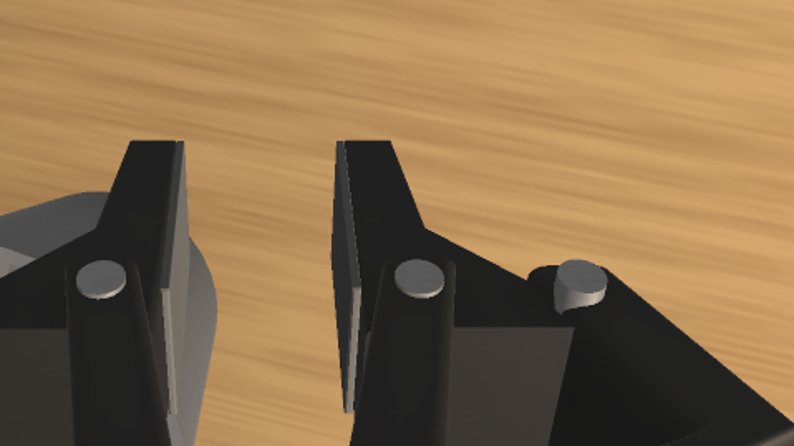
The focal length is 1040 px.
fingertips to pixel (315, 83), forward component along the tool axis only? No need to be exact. 5 inches
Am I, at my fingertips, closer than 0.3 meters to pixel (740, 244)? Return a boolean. true
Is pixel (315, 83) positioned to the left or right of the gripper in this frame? right
